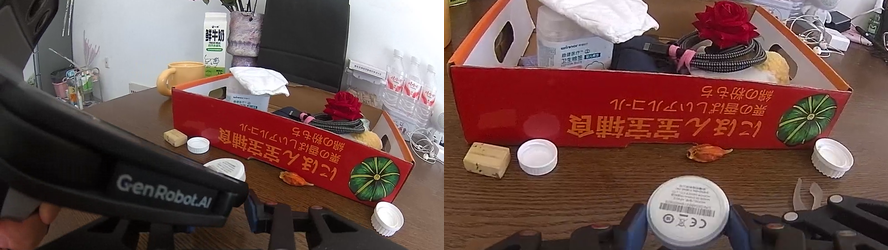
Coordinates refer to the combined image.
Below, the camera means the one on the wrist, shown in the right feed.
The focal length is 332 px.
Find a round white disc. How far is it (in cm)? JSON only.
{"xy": [687, 216], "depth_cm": 13.6}
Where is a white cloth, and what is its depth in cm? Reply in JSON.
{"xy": [598, 10], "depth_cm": 23.3}
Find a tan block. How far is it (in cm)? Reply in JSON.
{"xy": [487, 159], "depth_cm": 20.3}
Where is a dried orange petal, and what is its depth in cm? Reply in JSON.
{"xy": [707, 152], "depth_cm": 26.5}
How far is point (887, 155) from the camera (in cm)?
34.5
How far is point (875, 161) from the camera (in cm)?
32.9
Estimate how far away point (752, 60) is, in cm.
29.1
